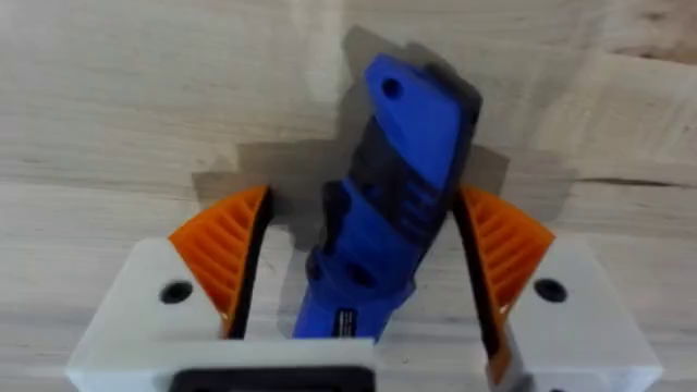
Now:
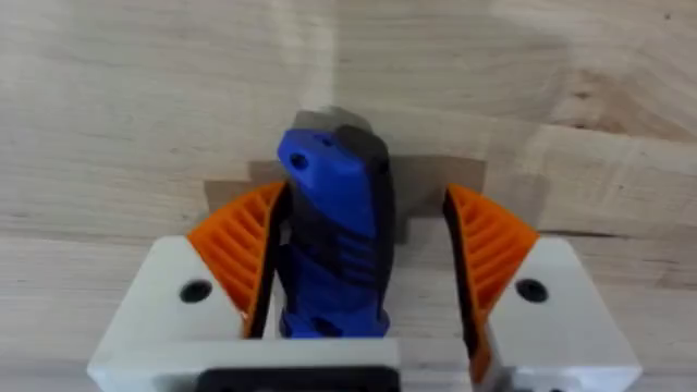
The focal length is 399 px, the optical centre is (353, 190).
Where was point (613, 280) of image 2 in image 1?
[664, 233]
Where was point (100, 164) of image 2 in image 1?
[109, 104]
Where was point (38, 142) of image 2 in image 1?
[40, 78]
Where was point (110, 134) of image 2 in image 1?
[117, 69]
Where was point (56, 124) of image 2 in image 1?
[57, 58]
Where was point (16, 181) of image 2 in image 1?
[22, 123]
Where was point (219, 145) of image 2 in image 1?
[236, 81]
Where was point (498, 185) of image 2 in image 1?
[546, 127]
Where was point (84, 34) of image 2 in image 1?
out of view
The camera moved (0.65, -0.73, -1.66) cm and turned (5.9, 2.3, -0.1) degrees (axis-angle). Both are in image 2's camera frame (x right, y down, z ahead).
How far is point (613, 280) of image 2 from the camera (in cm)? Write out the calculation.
Same point in image 1: (664, 233)
Lens distortion: small
With the camera's turn undone = (664, 233) rotated by (-5.9, -2.3, 0.1) degrees = (644, 274)
Shift in x = 644 - 613 = 31 px
Pixels from centre = 644 - 353 = 291 px
Depth = (focal length × move right - pixels from centre × move ahead) / shift = (399 × 0.65 - 291 × (-1.66)) / 31 = (259.35 - (-483.06)) / 31 = 742.41 / 31 = 23.9 cm
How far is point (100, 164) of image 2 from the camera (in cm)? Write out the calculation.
Same point in image 1: (109, 104)
Lens distortion: small
With the camera's turn undone = (109, 104) rotated by (-5.9, -2.3, 0.1) degrees = (91, 144)
Shift in y = 144 - 164 = -20 px
Pixels from centre = 144 - 190 = -46 px
Depth = (focal length × move down - pixels from centre × move ahead) / shift = (399 × (-0.73) - (-46) × (-1.66)) / (-20) = (-291.27 - 76.36) / (-20) = -367.63 / (-20) = 18.4 cm
